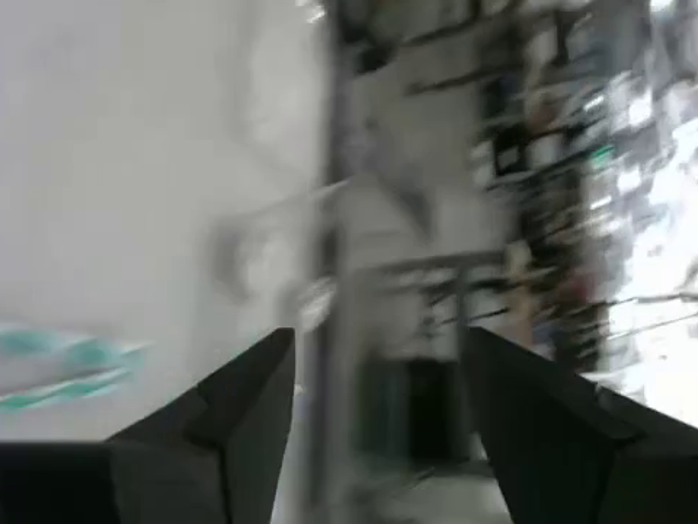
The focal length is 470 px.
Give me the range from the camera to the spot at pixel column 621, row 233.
3.63 metres
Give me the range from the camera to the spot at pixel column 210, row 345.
0.32 metres
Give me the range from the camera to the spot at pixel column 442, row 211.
3.81 metres
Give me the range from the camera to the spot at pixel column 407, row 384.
2.37 metres
